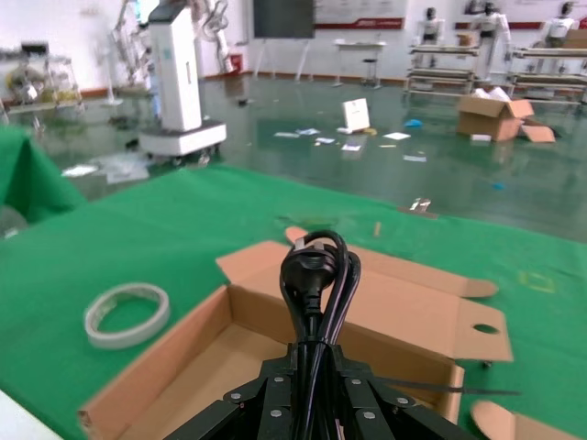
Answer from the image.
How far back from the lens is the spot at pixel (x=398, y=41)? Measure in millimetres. 6698
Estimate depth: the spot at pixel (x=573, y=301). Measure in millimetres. 452
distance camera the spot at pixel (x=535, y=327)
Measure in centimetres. 40.9
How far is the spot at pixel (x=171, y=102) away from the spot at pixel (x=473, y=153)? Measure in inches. 114.0
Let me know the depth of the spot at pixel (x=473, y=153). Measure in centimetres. 359.8
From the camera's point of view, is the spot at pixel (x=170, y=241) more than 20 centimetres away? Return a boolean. True
